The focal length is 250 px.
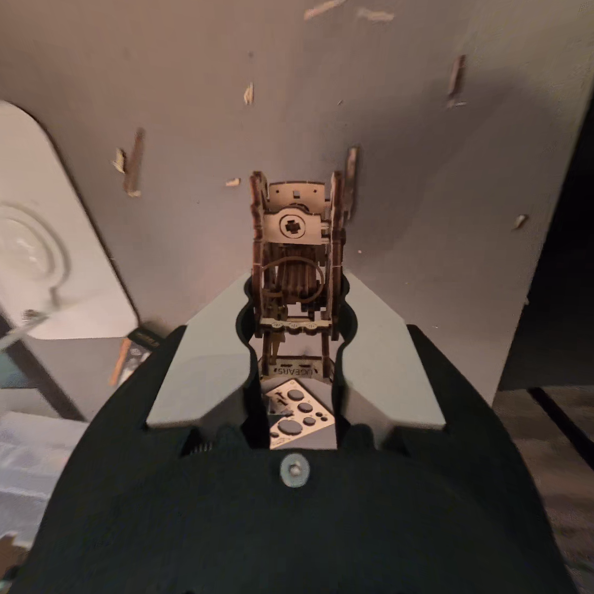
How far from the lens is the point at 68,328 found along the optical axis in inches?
11.79

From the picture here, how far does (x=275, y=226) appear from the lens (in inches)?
4.69

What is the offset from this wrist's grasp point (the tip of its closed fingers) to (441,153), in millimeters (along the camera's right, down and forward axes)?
(103, -86, 26)

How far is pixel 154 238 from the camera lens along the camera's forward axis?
9.28 inches

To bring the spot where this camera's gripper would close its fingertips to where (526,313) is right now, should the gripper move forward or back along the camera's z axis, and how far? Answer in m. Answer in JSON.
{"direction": "forward", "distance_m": 0.074}

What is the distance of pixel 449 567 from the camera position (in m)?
0.038

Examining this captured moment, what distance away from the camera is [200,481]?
0.048 m

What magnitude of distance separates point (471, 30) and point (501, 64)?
0.089ft

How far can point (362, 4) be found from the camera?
0.148 m

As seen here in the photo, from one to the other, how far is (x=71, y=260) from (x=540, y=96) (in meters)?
0.405

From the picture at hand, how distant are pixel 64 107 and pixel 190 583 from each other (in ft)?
0.969

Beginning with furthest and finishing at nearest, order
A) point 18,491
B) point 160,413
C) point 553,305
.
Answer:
1. point 18,491
2. point 553,305
3. point 160,413

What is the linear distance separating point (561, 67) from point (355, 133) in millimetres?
122

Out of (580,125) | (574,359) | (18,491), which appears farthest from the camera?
(18,491)

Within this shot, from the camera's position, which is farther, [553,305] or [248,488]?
[553,305]

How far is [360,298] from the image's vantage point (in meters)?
0.106

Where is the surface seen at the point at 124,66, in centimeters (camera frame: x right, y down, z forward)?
(-12.2, -16.3, 17.7)

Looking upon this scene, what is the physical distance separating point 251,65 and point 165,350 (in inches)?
7.65

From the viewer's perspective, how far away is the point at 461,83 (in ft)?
0.520

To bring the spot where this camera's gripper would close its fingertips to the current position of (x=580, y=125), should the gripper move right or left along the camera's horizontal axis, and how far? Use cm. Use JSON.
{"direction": "right", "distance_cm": 18.3}

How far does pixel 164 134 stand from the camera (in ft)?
0.635

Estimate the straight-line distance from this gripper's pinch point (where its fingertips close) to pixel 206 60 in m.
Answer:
0.159

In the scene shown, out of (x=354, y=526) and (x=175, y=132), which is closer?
(x=354, y=526)

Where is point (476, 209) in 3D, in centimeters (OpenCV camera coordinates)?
(13.8, -6.7, 19.1)

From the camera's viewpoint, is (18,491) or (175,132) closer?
(175,132)

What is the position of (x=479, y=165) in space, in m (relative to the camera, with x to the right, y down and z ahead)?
(0.130, -0.094, 0.177)

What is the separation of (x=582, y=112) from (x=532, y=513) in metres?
0.236
